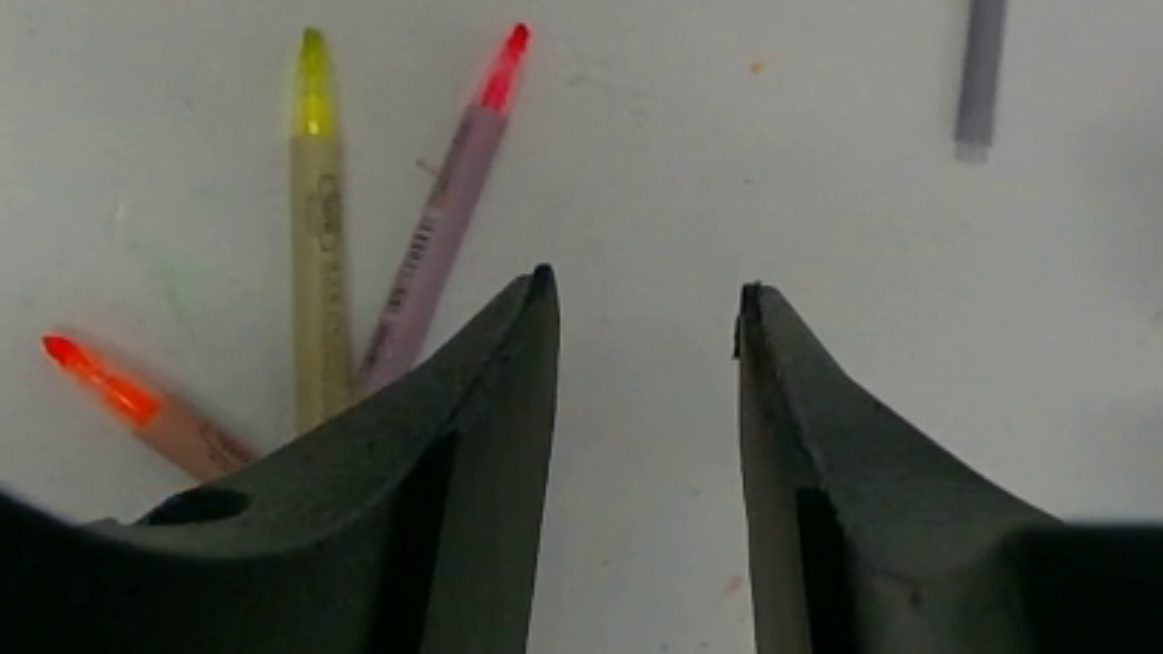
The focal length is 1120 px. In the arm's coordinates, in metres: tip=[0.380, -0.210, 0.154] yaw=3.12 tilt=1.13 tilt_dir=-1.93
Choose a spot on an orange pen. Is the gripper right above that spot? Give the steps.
Orange pen: at (161, 421)
Spot straight below the gripper: (336, 313)
Error right in the image ≈ -0.035 m
Error up in the image ≈ -0.024 m
Image right, in the arm's axes = (cos(yaw), sin(yaw)) = (cos(3.12), sin(3.12)) = (-1.000, 0.022)
Image up, in the arm's axes = (-sin(yaw), cos(yaw)) = (-0.022, -1.000)
Move = error right × image right + error up × image up = -0.035 × (-1.000, 0.022) + (-0.024) × (-0.022, -1.000) = (0.036, 0.023) m
New position = tip + move = (0.380, -0.210) + (0.036, 0.023) = (0.416, -0.187) m
Length of the move = √(0.036² + 0.023²) = 0.043 m
Lined up (within 0.02 m)? 0.043 ≥ 0.02, so no
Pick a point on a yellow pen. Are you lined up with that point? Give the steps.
Yellow pen: at (318, 292)
Spot straight below the gripper: (336, 313)
Error right in the image ≈ -0.004 m
Error up in the image ≈ 0.005 m
Image right, in the arm's axes = (cos(yaw), sin(yaw)) = (cos(3.12), sin(3.12)) = (-1.000, 0.022)
Image up, in the arm's axes = (-sin(yaw), cos(yaw)) = (-0.022, -1.000)
Move = error right × image right + error up × image up = -0.004 × (-1.000, 0.022) + 0.005 × (-0.022, -1.000) = (0.004, -0.005) m
New position = tip + move = (0.380, -0.210) + (0.004, -0.005) = (0.384, -0.215) m
Length of the move = √(0.004² + (-0.005)²) = 0.006 m
Lined up (within 0.02 m)? 0.006 < 0.02, so yes
